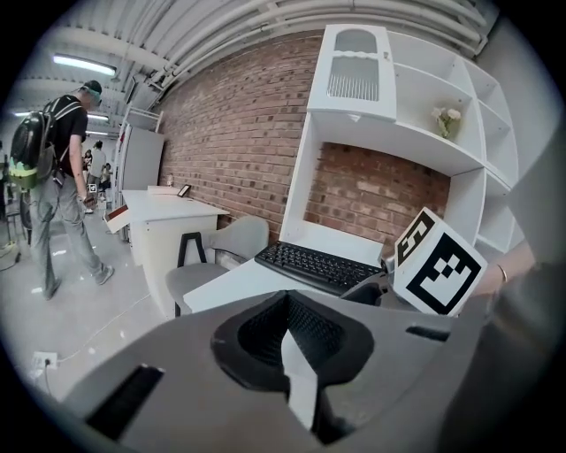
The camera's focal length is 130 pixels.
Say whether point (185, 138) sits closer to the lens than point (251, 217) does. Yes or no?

No

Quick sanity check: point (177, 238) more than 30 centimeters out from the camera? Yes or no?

Yes

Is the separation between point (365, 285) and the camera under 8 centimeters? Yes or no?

No

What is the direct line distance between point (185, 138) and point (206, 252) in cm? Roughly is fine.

It comes to 138 centimeters.

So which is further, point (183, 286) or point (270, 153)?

Point (270, 153) is more distant.

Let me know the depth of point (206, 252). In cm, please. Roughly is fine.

Depth: 85 centimeters.

